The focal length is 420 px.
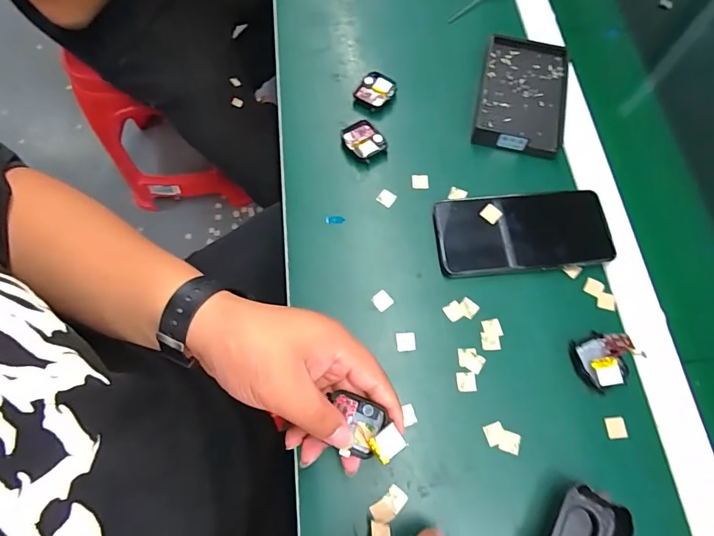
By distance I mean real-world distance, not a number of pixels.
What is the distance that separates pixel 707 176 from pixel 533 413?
1007mm

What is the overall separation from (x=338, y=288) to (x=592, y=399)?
0.24 meters

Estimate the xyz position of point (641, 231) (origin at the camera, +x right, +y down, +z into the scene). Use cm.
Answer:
(78.7, -9.9, 110.8)

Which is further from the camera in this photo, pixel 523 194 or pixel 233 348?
pixel 523 194

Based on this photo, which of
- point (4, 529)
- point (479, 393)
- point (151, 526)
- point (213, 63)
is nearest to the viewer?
point (4, 529)

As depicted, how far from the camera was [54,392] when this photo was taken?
0.732 ft

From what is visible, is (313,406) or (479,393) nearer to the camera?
(313,406)

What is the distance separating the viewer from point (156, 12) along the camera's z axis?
75.7 cm

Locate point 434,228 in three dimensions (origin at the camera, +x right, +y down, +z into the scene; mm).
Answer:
(76, -36, 398)

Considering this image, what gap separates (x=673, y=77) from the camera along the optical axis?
2.851 ft

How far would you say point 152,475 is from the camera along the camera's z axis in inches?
11.24

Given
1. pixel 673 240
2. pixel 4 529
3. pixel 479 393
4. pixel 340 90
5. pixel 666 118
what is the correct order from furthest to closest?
1. pixel 673 240
2. pixel 666 118
3. pixel 340 90
4. pixel 479 393
5. pixel 4 529

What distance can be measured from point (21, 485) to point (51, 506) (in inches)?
0.74

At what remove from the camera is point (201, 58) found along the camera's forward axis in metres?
0.78

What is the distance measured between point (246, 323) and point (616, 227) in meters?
0.36

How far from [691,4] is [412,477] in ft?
3.30

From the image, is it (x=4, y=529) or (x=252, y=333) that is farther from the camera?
(x=252, y=333)

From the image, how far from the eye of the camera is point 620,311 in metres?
0.37

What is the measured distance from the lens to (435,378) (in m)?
0.35

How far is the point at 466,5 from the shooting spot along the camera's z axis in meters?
0.52

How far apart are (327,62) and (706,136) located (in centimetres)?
93.8

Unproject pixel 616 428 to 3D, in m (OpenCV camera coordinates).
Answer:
(0.217, 0.134, 0.329)

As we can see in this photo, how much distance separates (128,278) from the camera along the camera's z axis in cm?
29.7
